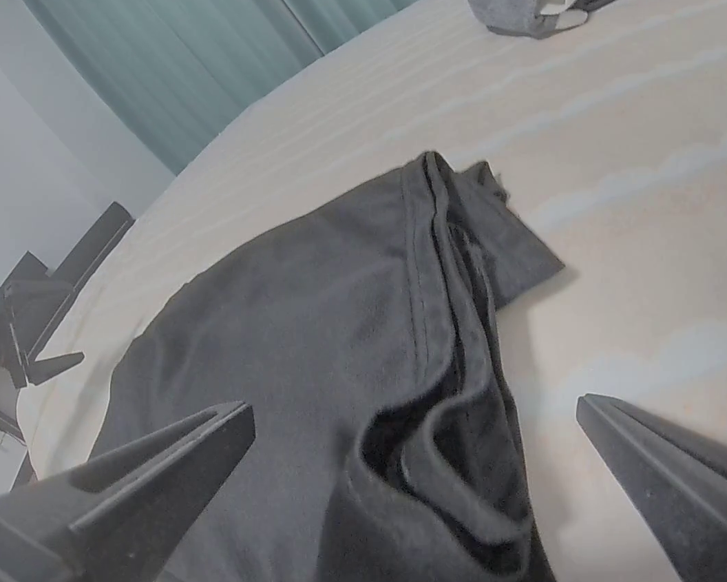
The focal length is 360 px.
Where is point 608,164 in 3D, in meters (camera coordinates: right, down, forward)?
(0.106, -0.052, 0.126)

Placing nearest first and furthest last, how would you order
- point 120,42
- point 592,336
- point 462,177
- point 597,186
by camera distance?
point 592,336 → point 597,186 → point 462,177 → point 120,42

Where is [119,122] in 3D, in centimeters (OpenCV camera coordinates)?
(-179.5, -111.6, 213.3)

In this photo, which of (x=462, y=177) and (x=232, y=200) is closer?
(x=462, y=177)

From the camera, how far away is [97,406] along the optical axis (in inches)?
12.84

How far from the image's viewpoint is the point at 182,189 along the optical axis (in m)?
0.877

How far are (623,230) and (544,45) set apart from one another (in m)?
0.217

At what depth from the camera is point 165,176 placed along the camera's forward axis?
2429 mm

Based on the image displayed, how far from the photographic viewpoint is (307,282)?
172 millimetres

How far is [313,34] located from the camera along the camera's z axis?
55.09 inches

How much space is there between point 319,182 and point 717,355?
0.962 ft

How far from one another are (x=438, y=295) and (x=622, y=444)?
2.73 inches

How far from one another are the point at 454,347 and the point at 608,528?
6.3 cm

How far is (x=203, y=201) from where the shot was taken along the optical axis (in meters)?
0.586

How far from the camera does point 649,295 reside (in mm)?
90

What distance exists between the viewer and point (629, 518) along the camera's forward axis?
0.216ft

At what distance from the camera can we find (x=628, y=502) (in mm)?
68

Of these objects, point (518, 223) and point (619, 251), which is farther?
point (518, 223)

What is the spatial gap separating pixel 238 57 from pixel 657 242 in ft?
6.715

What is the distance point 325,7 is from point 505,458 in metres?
1.768

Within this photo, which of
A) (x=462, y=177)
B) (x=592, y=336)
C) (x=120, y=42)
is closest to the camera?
(x=592, y=336)

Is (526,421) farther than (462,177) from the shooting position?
No

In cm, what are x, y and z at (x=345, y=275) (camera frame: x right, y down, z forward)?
(-0.8, -0.6, 15.6)
